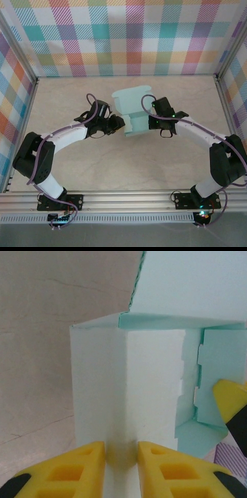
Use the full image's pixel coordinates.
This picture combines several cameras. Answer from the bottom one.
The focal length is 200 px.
Your fingertips get to the paper box near (122, 390) if you move the hand 1 millimeter right, 27 millimeters up and 9 millimeters forward.
